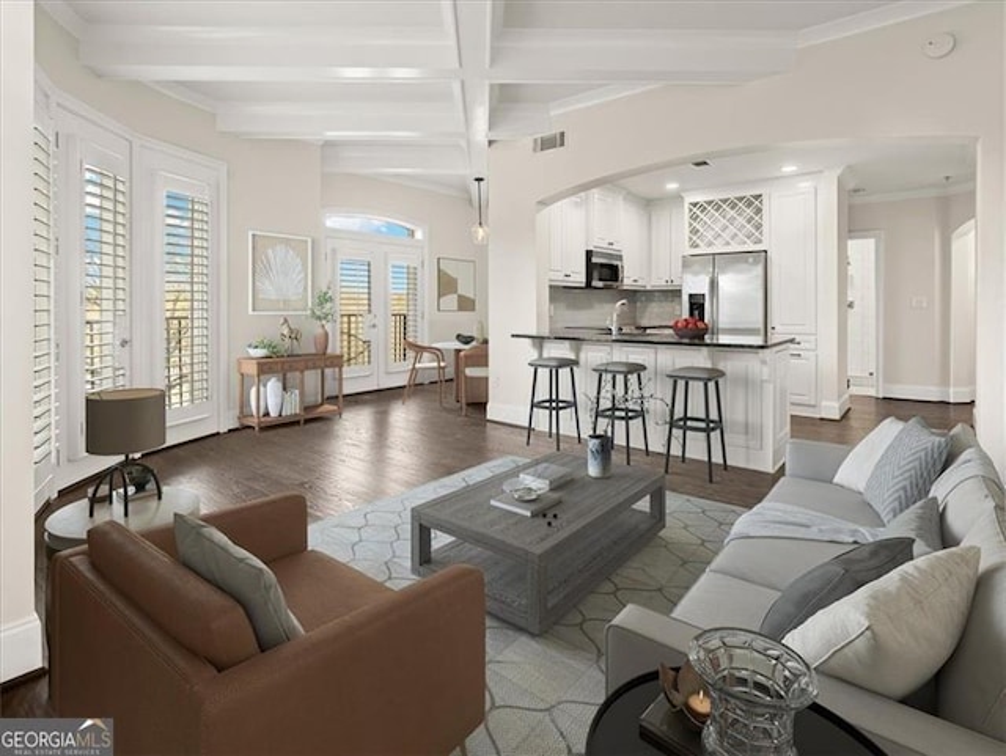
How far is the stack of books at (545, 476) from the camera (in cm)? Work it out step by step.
Endpoints: (521, 471), (569, 481)
True size ~ 24.8 cm
Size in pixels = sqrt((569 - 521)**2 + (481 - 471)**2) = 49 px
Focal length ~ 570 px
Distance from the camera = focal length * true size / size in pixels = 570 * 24.8 / 49 = 288.5 cm
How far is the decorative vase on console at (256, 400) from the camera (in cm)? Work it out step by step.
Endpoints: (257, 383), (257, 417)
True size ~ 35.6 cm
Size in pixels = 417 - 383 = 34 px
Distance from the camera = focal length * true size / size in pixels = 570 * 35.6 / 34 = 596.8 cm
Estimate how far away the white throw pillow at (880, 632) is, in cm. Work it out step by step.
Endpoints: (796, 652), (980, 549)
True size ~ 38.6 cm
Size in pixels = sqrt((980 - 796)**2 + (652 - 549)**2) = 211 px
Distance from the camera = focal length * true size / size in pixels = 570 * 38.6 / 211 = 104.3 cm
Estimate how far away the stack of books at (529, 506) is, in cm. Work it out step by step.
Endpoints: (489, 503), (561, 501)
True size ~ 32.5 cm
Size in pixels = sqrt((561 - 489)**2 + (503 - 501)**2) = 72 px
Distance from the camera = focal length * true size / size in pixels = 570 * 32.5 / 72 = 257.3 cm
